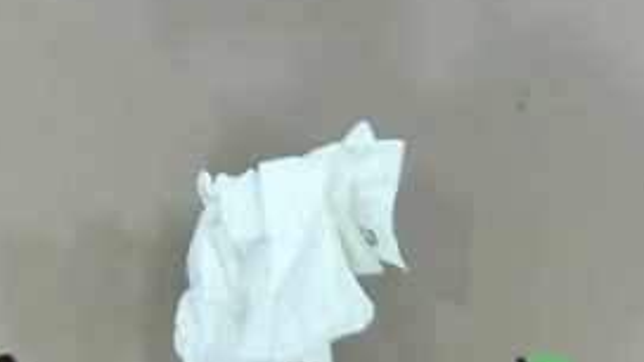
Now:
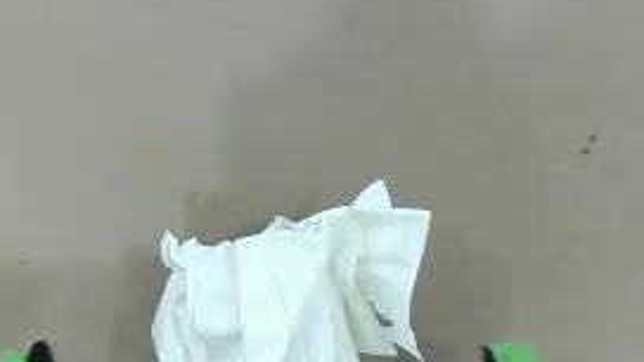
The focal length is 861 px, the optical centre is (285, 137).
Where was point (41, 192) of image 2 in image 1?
[73, 168]
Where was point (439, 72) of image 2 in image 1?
[399, 60]
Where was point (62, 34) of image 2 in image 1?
[97, 35]
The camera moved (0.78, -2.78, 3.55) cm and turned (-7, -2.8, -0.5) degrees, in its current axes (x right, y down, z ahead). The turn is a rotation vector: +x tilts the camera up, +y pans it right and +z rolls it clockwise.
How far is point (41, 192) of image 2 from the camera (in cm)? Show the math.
In image 1: (73, 168)
Lens distortion: too large to triangulate
Depth by eye ≈ 16.1 cm
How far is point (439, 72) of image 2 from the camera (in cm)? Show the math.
In image 1: (399, 60)
Lens distortion: small
With the camera's turn undone = (399, 60) rotated by (7, 2.8, 0.5) degrees = (446, -48)
Disparity in y = -48 - 72 = -120 px
Pixels from centre = -48 - 137 = -185 px
Depth = (focal length · move down - pixels from centre · move ahead) / disparity = (861 · (-2.78) - (-185) · 3.55) / (-120) = (-2393.58 - (-656.75)) / (-120) = -1736.83 / (-120) = 14.5 cm
